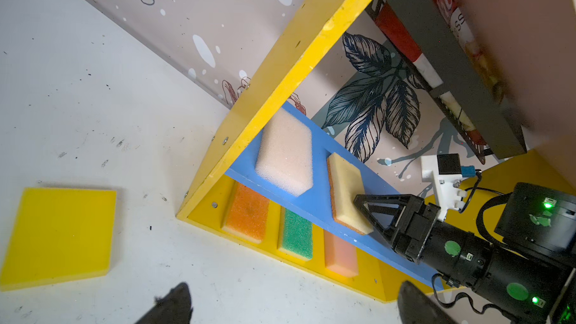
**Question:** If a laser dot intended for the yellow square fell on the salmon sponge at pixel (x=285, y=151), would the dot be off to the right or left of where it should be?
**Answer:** right

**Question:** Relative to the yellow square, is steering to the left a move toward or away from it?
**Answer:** toward

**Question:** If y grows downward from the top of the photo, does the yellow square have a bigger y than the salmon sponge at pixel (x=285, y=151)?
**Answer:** yes

